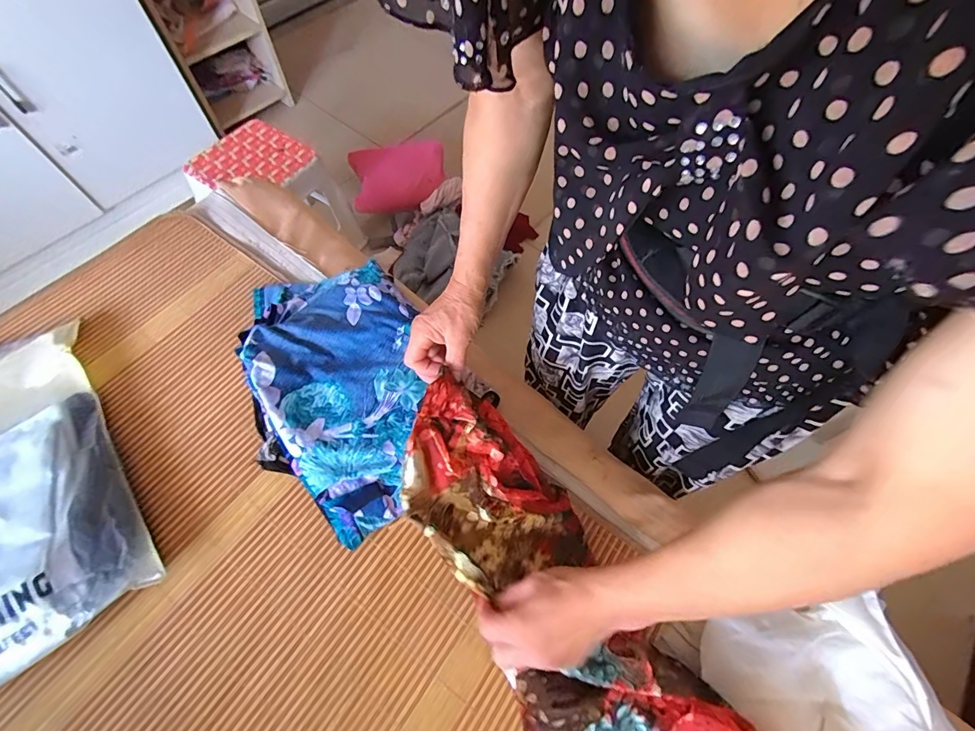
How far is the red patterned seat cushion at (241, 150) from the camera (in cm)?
103.7
